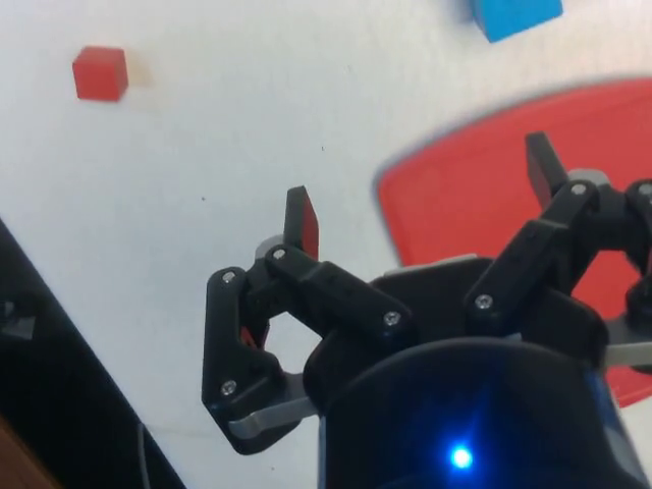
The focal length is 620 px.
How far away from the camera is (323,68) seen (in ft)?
1.533

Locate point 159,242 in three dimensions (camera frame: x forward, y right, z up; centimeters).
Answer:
(56.7, -15.4, 1.1)

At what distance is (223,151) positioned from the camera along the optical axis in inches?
20.07

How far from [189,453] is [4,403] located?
4.272 ft

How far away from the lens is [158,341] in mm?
646

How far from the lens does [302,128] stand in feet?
1.632

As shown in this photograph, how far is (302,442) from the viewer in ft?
2.485

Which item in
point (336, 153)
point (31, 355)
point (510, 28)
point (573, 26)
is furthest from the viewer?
point (31, 355)

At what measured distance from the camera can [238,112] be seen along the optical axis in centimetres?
48.8

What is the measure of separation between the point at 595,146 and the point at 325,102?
222 millimetres

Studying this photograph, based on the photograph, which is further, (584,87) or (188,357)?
(188,357)

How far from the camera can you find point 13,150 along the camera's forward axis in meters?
0.508

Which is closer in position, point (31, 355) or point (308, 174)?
point (308, 174)

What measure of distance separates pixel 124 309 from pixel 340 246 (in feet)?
0.745

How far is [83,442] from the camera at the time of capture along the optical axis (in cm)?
189.3

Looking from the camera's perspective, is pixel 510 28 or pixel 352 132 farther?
pixel 352 132

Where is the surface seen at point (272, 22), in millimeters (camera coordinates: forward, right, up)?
(446, -40, 167)

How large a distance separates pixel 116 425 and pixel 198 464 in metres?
1.206

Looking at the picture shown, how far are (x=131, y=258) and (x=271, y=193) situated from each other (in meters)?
0.151

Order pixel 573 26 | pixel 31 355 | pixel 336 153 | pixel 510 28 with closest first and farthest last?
pixel 510 28, pixel 573 26, pixel 336 153, pixel 31 355

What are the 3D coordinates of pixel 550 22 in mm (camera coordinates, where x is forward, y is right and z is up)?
(448, 160, 167)

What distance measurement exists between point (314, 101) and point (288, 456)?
1.554ft

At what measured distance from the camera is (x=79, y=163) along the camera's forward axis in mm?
516
